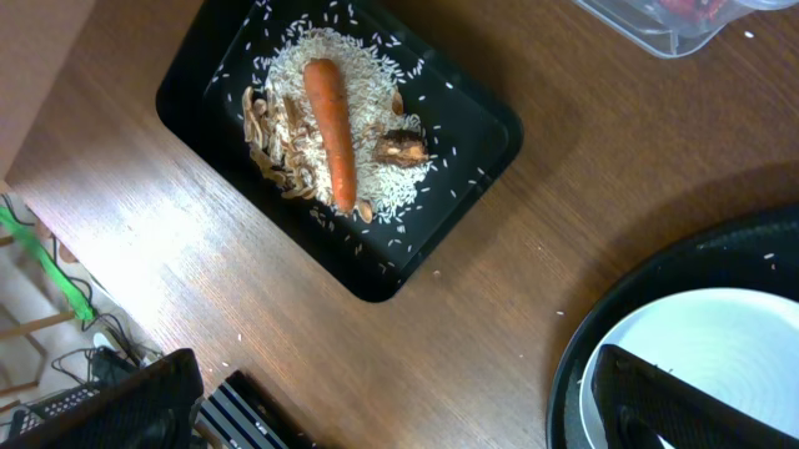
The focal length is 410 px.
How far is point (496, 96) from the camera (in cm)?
29.7
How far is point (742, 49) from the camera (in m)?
0.275
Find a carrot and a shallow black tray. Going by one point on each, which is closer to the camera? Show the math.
Carrot: pixel (322, 80), depth ≈ 31.9 cm
Shallow black tray: pixel (212, 70), depth ≈ 37.0 cm
Compare the depths: 31.9 < 37.0
Closer to the camera: carrot
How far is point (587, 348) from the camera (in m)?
0.318
